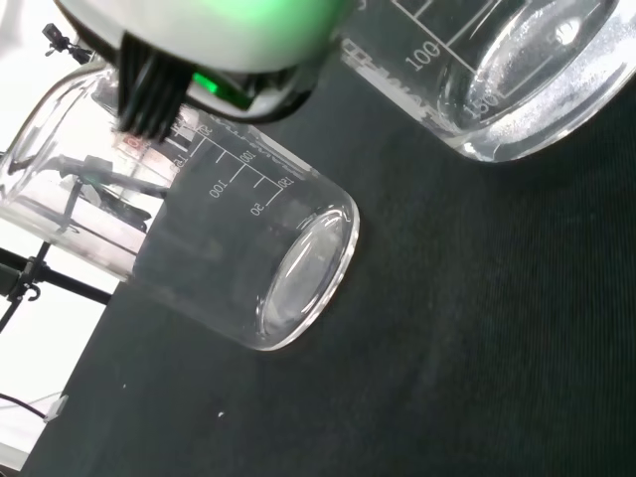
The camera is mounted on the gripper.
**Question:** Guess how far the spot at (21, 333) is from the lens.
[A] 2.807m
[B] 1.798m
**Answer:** A

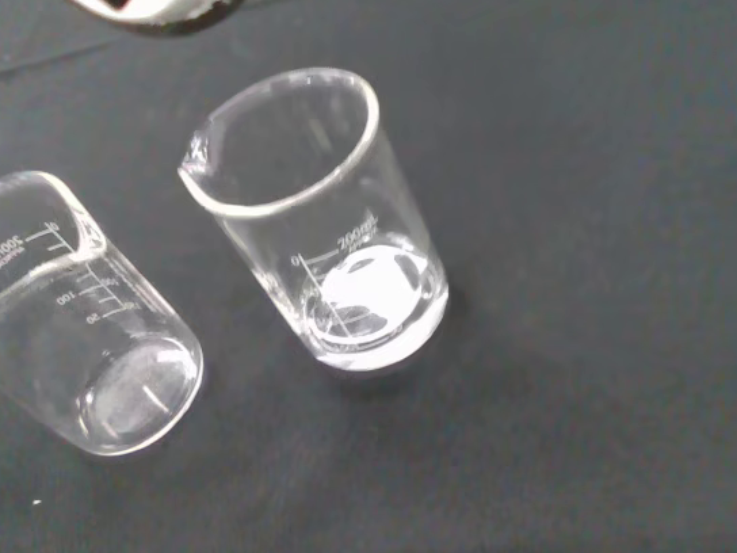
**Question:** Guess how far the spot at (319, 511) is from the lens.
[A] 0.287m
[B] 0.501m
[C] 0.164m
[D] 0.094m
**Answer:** A

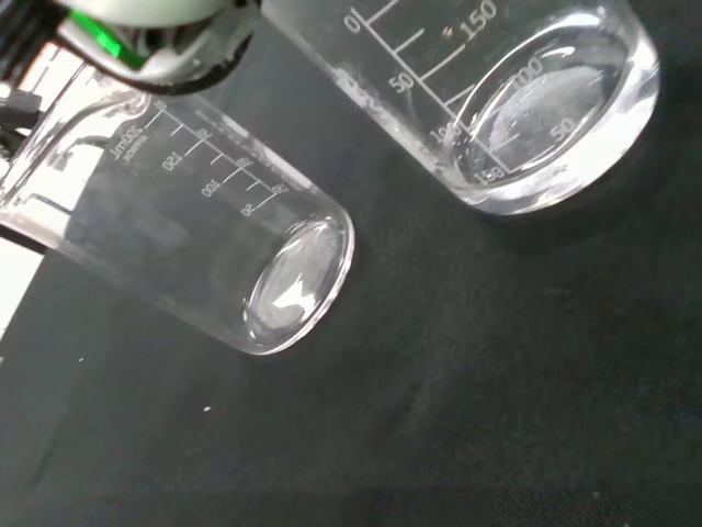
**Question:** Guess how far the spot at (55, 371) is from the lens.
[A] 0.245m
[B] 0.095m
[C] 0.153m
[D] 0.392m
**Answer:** D

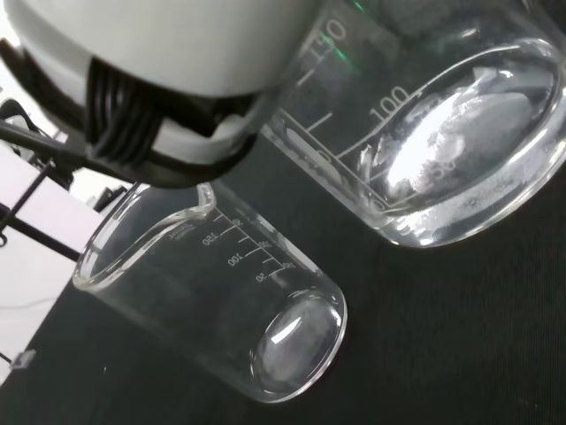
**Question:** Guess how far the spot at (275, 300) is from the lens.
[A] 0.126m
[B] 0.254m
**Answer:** B

